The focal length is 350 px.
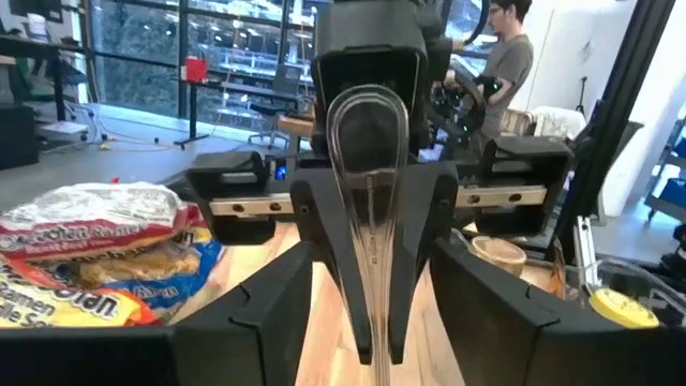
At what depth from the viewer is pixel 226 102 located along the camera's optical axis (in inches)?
169.48

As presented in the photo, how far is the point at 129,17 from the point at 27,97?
149.8cm

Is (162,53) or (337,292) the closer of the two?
(337,292)

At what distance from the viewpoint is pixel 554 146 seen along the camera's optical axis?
0.16m

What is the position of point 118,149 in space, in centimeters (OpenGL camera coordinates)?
(-233.8, 48.2, -354.9)

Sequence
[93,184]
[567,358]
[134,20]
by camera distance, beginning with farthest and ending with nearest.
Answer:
[134,20] → [93,184] → [567,358]

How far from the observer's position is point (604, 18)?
3400mm

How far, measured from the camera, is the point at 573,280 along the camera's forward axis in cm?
56.2

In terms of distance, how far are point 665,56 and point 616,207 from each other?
148.2cm

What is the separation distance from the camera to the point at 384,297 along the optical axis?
12.5 cm

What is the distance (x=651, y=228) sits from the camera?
3545 millimetres

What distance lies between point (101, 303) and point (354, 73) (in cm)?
22.2

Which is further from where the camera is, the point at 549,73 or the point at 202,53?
the point at 202,53

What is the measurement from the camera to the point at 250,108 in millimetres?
4304

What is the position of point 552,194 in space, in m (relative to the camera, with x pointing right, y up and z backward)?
(0.101, 0.001, -0.168)

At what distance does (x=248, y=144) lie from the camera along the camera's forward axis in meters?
4.28

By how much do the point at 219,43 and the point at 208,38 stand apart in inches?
5.56

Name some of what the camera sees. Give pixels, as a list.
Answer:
- silver spoon [368, 150]
